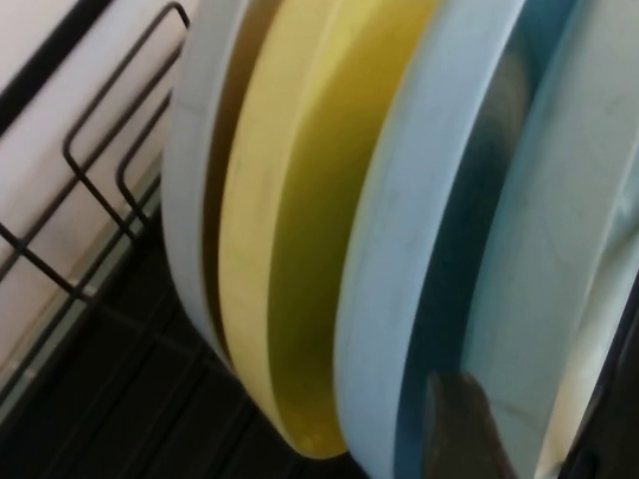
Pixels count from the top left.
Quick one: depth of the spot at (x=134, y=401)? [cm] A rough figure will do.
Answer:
35
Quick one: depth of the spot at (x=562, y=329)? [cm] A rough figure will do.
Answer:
12
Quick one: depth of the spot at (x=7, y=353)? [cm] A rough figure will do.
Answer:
36
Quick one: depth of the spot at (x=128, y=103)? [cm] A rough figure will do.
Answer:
36
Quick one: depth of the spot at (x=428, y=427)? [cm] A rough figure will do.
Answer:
9
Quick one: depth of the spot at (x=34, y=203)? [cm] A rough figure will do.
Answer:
33
